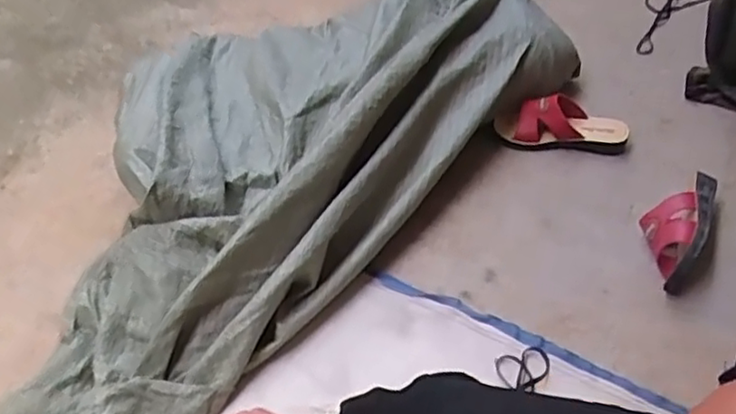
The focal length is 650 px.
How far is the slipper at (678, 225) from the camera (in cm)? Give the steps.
Opposite edges: (717, 181), (663, 288)
Actual size across the view: about 18.2 cm
Size in the image = sqrt((717 - 663)^2 + (288 - 181)^2) = 120 px
Depth = focal length * actual size / size in the image = 650 * 18.2 / 120 = 98.6 cm
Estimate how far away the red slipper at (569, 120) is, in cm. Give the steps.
Opposite edges: (494, 120), (629, 128)
Actual size across the view: about 24.7 cm
Size in the image = sqrt((629 - 494)^2 + (128 - 120)^2) = 135 px
Depth = focal length * actual size / size in the image = 650 * 24.7 / 135 = 118.9 cm
